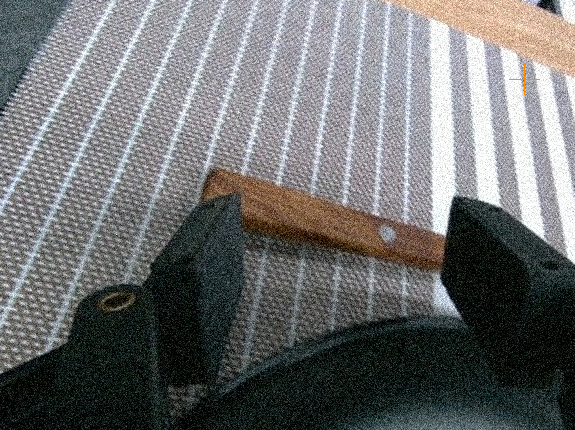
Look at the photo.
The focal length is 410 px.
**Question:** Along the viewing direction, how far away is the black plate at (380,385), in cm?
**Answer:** 10.9

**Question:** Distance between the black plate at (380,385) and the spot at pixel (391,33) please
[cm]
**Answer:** 16.7

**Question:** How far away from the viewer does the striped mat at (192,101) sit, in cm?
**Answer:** 15.4

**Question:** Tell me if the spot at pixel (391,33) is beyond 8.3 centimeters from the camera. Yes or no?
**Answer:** yes

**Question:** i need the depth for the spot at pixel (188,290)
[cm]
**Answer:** 7.2

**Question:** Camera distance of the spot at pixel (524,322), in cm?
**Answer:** 7.2

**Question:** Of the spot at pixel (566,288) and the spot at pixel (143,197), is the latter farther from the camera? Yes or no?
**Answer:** yes

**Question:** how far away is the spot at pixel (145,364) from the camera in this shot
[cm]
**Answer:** 5.6

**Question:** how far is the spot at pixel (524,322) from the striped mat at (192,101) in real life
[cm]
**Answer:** 12.9

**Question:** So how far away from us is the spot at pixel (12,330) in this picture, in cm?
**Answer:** 11.0

